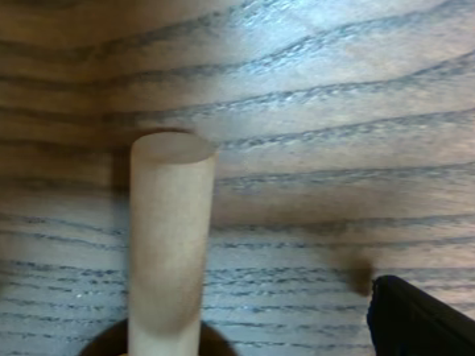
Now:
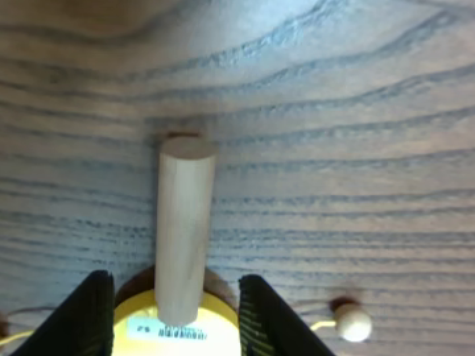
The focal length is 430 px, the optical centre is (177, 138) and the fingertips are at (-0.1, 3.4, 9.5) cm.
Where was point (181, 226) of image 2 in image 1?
[164, 262]
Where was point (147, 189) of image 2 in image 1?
[111, 215]
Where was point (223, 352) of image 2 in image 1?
out of view
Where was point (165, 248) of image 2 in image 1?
[141, 295]
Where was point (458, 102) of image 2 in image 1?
out of view
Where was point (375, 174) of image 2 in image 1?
[431, 186]
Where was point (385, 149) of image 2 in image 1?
[445, 151]
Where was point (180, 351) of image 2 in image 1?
out of view
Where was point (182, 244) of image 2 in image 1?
[167, 289]
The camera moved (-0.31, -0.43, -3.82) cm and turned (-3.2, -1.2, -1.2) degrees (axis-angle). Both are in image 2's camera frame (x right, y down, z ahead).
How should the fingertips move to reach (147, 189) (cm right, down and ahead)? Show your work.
Match in image 1: (111, 215)
Lens distortion: small
Without the rotation = (111, 215) rotated by (3.2, 1.2, 1.2) degrees = (119, 189)
Parallax in x = 119 - 147 = -28 px
Pixels from centre = 119 - 177 = -58 px
Depth = (focal length * move right - pixels from centre * move ahead) / parallax = (430 * (-0.31) - (-58) * (-3.82)) / (-28) = (-133.3 - 221.56) / (-28) = -354.86 / (-28) = 12.7 cm
Right of the camera = (x - centre x) * depth / focal length = (147 - 177) * 12.7 / 430 = -0.9 cm
Down from the camera = (y - centre y) * depth / focal length = (189 - 138) * 12.7 / 430 = 1.5 cm
Offset = (right, down, depth) - fingertips = (-0.9, 1.5, 12.7) - (-0.1, 3.4, 9.5) = (-0.8, -1.9, 3.2) cm
Would closing now pinch that exact spot? no
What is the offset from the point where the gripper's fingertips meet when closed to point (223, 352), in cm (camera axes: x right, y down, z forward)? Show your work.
Match in image 1: out of view, so can't triangulate
Depth: about 14.0 cm
Right of the camera = (x - centre x) * depth / focal length = (223 - 177) * 14.0 / 430 = 1.5 cm
Down from the camera = (y - centre y) * depth / focal length = (352 - 138) * 14.0 / 430 = 7.0 cm
Offset = (right, down, depth) - fingertips = (1.5, 7.0, 14.0) - (-0.1, 3.4, 9.5) = (1.6, 3.6, 4.5) cm
Would closing now pinch that exact spot? no
